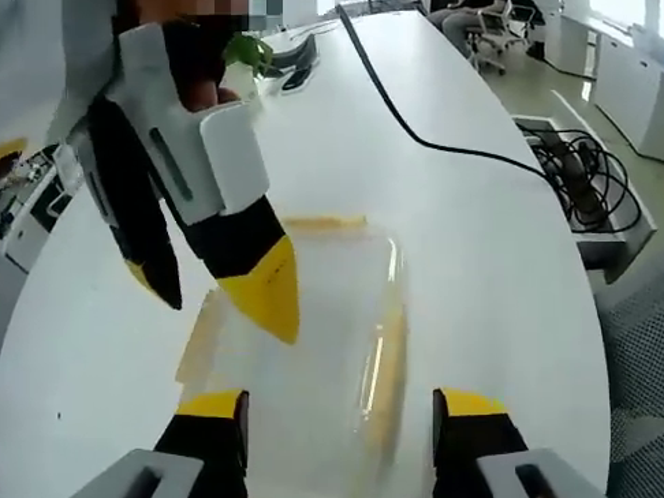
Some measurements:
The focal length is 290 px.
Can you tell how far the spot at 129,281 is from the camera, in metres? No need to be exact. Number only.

0.32

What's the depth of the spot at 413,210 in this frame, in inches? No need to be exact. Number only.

11

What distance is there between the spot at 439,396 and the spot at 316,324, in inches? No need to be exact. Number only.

5

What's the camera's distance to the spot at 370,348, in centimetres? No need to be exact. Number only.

20

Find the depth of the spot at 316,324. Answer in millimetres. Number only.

224

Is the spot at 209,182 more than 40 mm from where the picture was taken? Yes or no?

Yes

